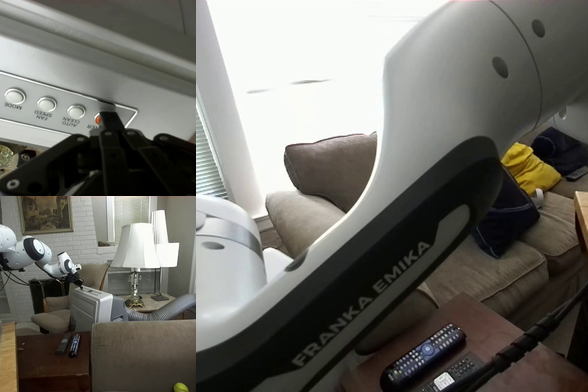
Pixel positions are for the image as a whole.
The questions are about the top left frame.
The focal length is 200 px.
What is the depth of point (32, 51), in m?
0.134
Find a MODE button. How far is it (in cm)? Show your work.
Pixel: (15, 96)
Edge pixels: (4, 94), (25, 99)
Apparent size = √((25 − 4)² + (99 − 94)²) = 22 px
Real size ≈ 1.6 cm
Distance from the camera = focal length × real size ÷ apparent size = 200 × 1.6 ÷ 22 = 14.5 cm
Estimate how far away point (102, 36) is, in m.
0.140
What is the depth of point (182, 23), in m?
0.180
